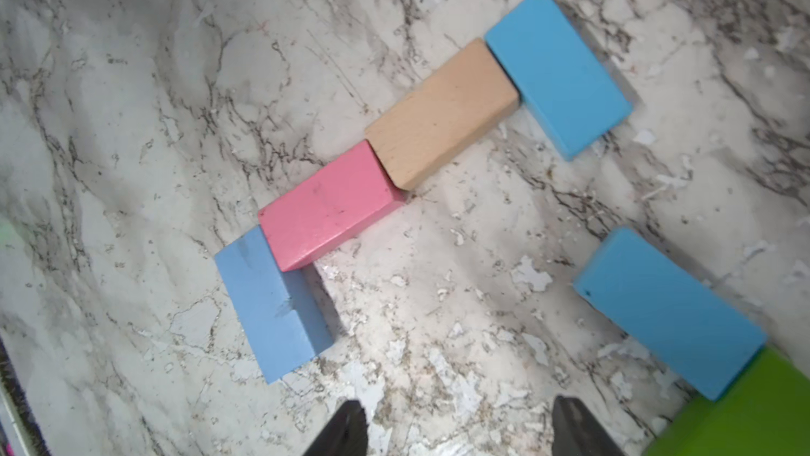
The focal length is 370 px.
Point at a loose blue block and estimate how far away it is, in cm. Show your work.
Location: (666, 312)
Opposite edges: (643, 345), (695, 278)
Apparent span = √((695 - 643)² + (345 - 278)²) = 85 px
Actual span ≈ 2.8 cm
Distance from the camera = focal length · actual span / apparent span = 370 · 2.8 / 85 = 12.2 cm
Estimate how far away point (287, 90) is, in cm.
17.9
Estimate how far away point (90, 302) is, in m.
0.201
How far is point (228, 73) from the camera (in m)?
0.186
